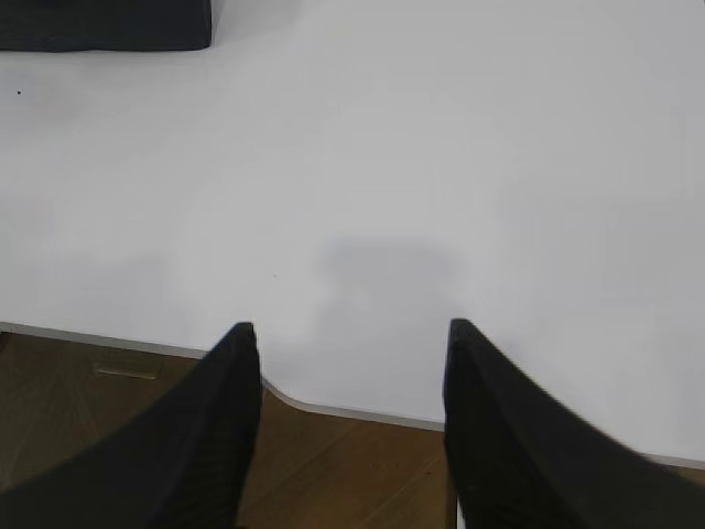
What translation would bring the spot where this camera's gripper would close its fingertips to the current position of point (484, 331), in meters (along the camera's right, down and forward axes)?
(0.090, 0.034, 0.249)

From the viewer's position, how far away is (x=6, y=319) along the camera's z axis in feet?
1.168

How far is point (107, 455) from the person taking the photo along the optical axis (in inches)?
2.80

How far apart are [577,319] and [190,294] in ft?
0.887

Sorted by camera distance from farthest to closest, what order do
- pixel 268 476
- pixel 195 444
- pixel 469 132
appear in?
1. pixel 268 476
2. pixel 469 132
3. pixel 195 444

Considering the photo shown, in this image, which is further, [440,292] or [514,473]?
[440,292]

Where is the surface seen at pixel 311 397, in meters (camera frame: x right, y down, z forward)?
(-0.027, 0.096, 0.340)

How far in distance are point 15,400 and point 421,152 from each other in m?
0.936

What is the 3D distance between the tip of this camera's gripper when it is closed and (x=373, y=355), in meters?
0.241

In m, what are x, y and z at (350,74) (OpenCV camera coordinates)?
(-0.004, -0.162, 0.514)

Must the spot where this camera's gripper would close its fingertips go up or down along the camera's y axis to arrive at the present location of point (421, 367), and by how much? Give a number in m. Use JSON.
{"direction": "down", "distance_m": 0.055}

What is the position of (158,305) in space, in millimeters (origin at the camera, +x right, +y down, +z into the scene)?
(-134, 42, 368)

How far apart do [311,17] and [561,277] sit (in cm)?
36.4

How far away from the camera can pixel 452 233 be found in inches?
16.37

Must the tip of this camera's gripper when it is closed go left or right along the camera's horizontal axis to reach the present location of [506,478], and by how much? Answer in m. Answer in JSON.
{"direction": "right", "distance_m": 0.023}

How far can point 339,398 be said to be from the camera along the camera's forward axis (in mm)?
340

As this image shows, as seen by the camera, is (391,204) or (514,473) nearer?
(514,473)

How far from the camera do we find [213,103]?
1.586 ft

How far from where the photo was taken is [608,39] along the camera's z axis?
1.848ft

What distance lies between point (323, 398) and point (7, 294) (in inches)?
8.83

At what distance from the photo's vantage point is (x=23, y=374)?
101.7 centimetres

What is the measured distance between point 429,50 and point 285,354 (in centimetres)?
34.5

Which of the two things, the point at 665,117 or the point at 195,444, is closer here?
the point at 195,444

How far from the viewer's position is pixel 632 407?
34.8 cm

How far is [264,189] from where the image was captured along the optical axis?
430 millimetres

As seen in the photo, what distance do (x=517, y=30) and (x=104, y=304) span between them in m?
0.470

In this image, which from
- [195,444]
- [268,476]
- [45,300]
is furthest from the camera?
[268,476]
